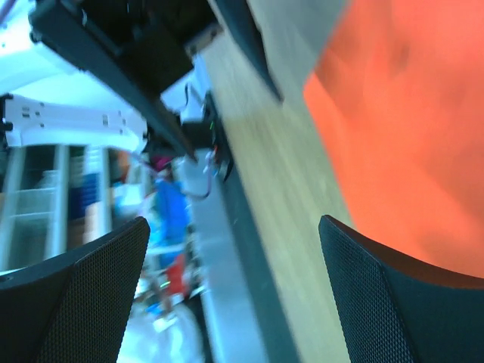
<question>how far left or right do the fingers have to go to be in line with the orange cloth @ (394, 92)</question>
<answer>The side-to-side move that centers the gripper on the orange cloth @ (394, 92) is 10.2 centimetres right.</answer>
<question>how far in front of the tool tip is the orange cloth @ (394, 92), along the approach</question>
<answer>For the fingertips to be even with the orange cloth @ (394, 92), the arm must advance 8.4 centimetres.</answer>
